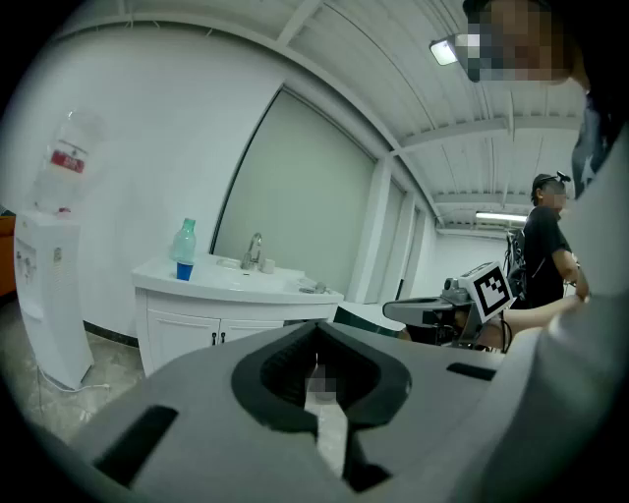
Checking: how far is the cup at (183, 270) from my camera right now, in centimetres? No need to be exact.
Around 45 cm.
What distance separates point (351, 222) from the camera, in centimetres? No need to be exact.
Roughly 179 cm from the viewpoint.
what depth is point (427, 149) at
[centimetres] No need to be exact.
Roughly 163 cm from the viewpoint.
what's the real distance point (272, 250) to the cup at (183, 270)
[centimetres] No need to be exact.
Approximately 82 cm.
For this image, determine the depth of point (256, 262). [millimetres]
It's about 978 mm away.
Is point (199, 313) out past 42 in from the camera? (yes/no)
no
